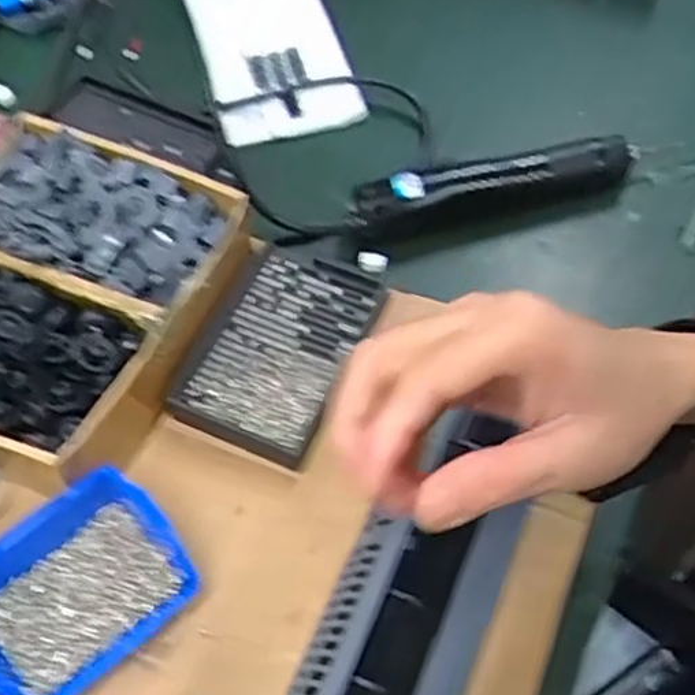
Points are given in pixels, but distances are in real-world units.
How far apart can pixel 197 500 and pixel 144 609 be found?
0.074 meters

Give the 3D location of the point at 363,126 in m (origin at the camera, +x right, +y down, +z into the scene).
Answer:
(0.012, -0.171, 0.654)

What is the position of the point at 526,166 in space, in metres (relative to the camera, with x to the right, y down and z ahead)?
(0.126, -0.127, 0.595)

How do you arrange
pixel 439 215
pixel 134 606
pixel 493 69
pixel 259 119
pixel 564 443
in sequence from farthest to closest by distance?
1. pixel 493 69
2. pixel 259 119
3. pixel 439 215
4. pixel 134 606
5. pixel 564 443

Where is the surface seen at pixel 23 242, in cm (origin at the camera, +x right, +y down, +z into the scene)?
(-19.1, -6.2, 49.2)

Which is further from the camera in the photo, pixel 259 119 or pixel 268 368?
pixel 259 119

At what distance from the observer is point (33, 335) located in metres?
0.451

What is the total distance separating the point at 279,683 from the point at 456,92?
0.793 meters

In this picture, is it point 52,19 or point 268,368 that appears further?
point 52,19

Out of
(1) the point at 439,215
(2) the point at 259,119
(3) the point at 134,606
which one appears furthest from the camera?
(2) the point at 259,119

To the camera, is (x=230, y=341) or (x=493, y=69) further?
(x=493, y=69)

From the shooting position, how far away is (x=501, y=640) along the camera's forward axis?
1.336 feet

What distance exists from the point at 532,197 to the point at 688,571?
388 millimetres

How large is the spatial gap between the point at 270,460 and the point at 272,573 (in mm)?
68

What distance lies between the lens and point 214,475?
494 mm

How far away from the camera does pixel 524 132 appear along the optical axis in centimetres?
108.6

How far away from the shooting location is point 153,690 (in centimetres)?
42.3

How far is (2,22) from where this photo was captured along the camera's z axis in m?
0.718

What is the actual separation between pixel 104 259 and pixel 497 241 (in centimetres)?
27.5

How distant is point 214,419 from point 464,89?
0.674 m

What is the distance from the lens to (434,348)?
28.2 centimetres

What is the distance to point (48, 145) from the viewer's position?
0.520m

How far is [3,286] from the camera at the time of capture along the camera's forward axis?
1.546 ft
